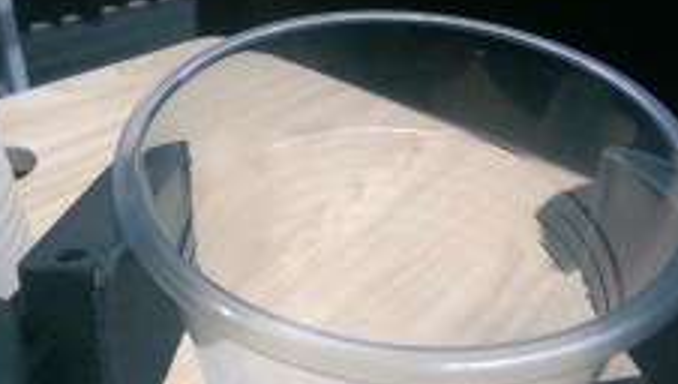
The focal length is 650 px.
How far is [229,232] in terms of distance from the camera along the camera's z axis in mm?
120

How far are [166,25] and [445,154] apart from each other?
2358 mm

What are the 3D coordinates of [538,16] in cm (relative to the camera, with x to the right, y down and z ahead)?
(29.4, -26.0, 95.5)

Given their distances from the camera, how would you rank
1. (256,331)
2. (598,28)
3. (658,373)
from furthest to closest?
(598,28), (658,373), (256,331)

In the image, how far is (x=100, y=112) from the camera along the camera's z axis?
0.449m

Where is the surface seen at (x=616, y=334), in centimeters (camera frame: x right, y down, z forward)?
(2.7, 1.4, 6.3)

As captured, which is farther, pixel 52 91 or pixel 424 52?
pixel 52 91

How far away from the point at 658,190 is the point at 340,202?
0.236ft

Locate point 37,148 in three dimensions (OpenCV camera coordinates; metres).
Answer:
(-0.190, -0.028, 0.407)

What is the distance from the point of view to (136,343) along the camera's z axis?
82 mm

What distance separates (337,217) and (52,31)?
2.353 m

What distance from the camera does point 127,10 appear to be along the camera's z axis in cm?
242.1

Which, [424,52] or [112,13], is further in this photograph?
[112,13]

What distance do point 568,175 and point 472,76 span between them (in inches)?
0.98

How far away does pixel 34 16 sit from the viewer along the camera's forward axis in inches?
84.17

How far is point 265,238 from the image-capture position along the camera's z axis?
0.135m

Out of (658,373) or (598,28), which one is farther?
(598,28)

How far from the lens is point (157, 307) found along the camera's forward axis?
3.43 inches

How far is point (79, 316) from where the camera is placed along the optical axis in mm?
72

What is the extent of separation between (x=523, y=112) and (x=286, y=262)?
6.1cm

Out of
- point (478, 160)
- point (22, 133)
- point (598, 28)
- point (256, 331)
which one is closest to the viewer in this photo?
point (256, 331)

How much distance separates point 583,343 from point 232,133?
0.217 ft

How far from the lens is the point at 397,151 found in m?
0.137
